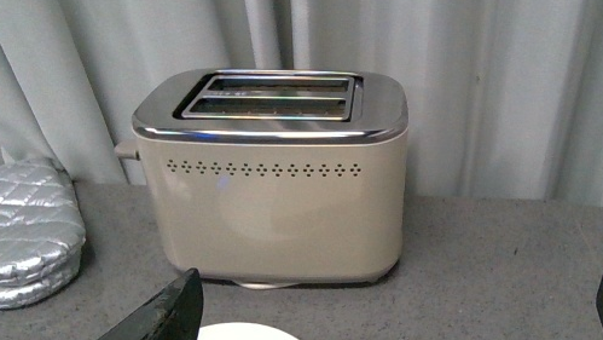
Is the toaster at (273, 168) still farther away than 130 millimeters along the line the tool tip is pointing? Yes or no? yes
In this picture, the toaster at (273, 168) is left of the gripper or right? I'd say left.
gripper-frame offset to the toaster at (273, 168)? You'd move 76 millimeters to the left, 135 millimeters down and 287 millimeters forward.
